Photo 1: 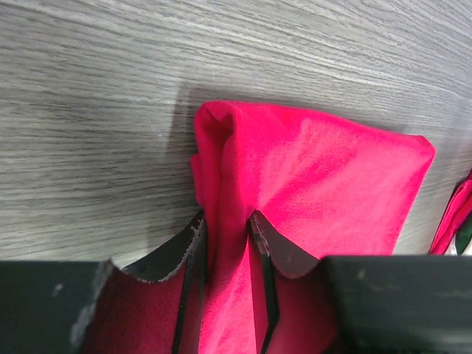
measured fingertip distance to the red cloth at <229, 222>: 0.7 inches
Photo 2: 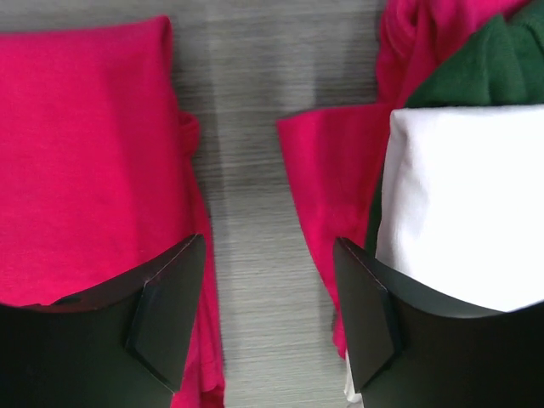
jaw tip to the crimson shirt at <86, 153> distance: 3.4 inches
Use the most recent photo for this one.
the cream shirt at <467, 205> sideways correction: 2.7 inches to the right
